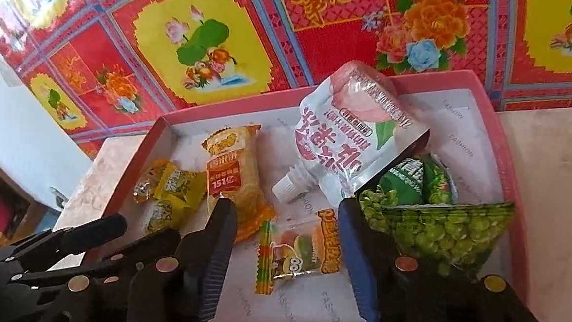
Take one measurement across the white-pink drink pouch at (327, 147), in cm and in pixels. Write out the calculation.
Real size: about 9.6 cm
Edges: (274, 193), (393, 92)
Size in the image = sqrt((393 - 274)^2 + (193 - 92)^2) = 156 px
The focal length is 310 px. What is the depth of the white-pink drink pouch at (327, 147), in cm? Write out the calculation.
Depth = focal length * real size / size in the image = 310 * 9.6 / 156 = 19.1 cm
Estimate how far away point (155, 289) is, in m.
0.065
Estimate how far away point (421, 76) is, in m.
0.193
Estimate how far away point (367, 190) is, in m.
0.162
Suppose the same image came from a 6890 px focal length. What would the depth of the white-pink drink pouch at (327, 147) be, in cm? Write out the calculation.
Depth = focal length * real size / size in the image = 6890 * 9.6 / 156 = 424.0 cm
